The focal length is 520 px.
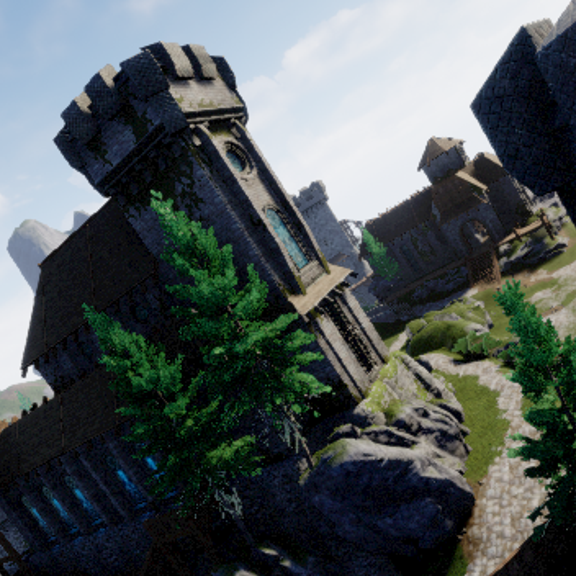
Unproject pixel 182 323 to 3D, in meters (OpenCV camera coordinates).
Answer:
(-5.40, 1.84, 28.10)

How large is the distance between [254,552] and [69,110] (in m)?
23.4

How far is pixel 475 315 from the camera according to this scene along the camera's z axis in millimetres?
47417

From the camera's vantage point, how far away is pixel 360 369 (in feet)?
93.8

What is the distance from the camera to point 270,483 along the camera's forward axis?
1057 inches

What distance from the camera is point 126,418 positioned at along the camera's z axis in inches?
1179

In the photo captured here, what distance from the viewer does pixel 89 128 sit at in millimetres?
27132

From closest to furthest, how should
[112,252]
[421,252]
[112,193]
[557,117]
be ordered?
[557,117], [112,193], [112,252], [421,252]

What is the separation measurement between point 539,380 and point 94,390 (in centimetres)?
2557

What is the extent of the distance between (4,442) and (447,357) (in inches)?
1304

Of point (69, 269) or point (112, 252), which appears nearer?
point (112, 252)

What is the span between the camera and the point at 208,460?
930 inches

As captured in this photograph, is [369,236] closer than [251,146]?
No

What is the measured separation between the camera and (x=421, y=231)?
65077 mm

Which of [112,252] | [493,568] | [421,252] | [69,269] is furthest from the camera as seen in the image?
[421,252]

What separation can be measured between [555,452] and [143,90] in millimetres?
22832

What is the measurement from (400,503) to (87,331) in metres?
21.4

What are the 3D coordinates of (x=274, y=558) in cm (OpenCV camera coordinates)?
(-56, 1267, 2450)

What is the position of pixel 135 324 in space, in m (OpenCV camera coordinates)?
(-8.94, 2.19, 32.15)

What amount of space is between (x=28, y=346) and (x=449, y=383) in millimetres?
28968

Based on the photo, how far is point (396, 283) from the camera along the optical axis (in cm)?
6546

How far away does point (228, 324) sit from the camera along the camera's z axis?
21178 millimetres

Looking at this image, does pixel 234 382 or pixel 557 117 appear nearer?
pixel 557 117
